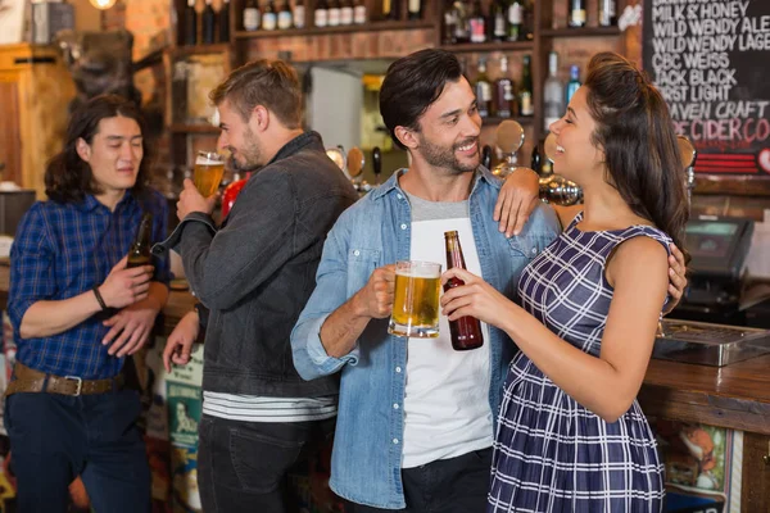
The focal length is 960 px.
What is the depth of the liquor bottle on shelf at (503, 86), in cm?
556.8
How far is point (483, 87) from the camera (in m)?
5.66
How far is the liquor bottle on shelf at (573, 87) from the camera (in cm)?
531.2
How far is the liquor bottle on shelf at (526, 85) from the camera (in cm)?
553.9
